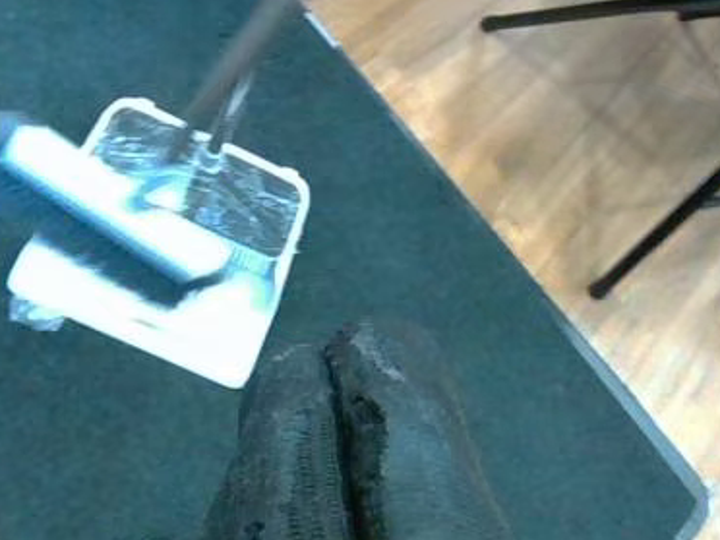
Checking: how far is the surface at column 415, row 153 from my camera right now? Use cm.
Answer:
102.6cm
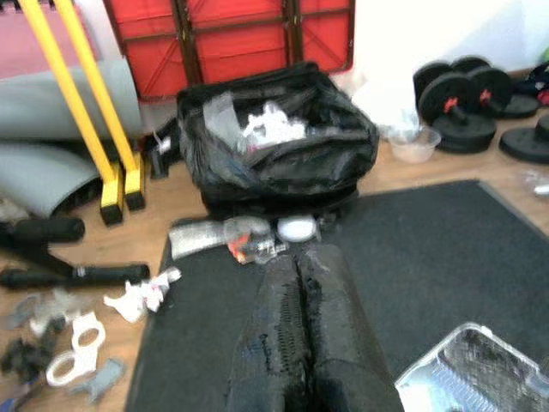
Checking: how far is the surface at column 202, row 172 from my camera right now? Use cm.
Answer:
79.6cm
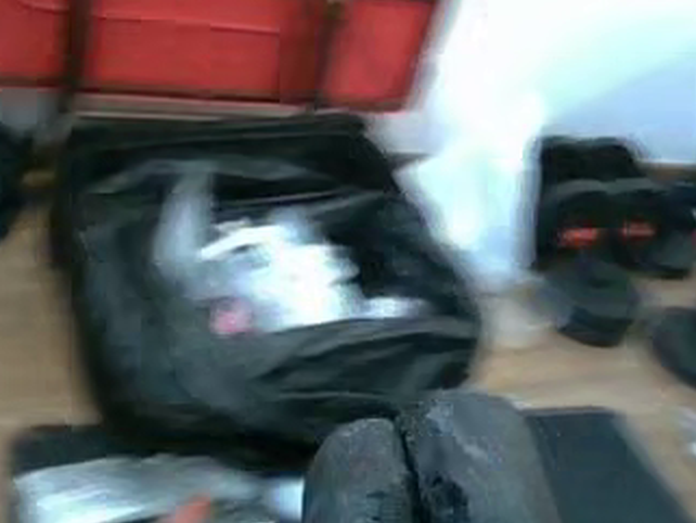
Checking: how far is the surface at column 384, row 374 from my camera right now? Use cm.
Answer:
107.7cm
